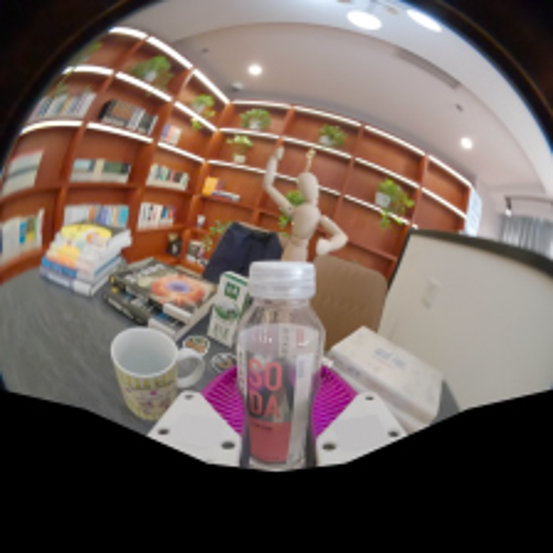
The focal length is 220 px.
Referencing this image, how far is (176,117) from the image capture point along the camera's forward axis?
1566 mm

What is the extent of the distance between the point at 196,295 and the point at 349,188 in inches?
82.26

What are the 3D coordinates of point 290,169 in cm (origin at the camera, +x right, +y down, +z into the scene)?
(13.2, -115.6, 215.0)

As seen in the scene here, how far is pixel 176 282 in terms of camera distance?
0.449 meters

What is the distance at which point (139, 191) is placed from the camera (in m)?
1.440

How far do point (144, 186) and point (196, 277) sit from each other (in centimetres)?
153.5

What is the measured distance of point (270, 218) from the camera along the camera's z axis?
7.695 feet

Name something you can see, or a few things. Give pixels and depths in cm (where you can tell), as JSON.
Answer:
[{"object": "display table", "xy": [65, 336]}, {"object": "green-and-white carton", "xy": [228, 307], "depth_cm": 36.2}, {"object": "pale patterned ceramic mug", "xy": [146, 378], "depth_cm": 15.6}, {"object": "clear plastic bottle", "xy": [280, 366]}]

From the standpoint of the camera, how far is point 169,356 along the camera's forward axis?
0.705ft

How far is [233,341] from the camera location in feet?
1.246

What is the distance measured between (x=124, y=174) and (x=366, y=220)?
93.26 inches

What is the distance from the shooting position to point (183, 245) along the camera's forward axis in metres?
2.516

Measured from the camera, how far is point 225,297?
1.181 ft

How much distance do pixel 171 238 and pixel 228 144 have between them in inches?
53.51

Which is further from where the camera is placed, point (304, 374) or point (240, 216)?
point (240, 216)

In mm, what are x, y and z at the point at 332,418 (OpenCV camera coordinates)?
(24, 62, 76)

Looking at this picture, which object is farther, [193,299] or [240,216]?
[240,216]

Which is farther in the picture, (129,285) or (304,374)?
(129,285)
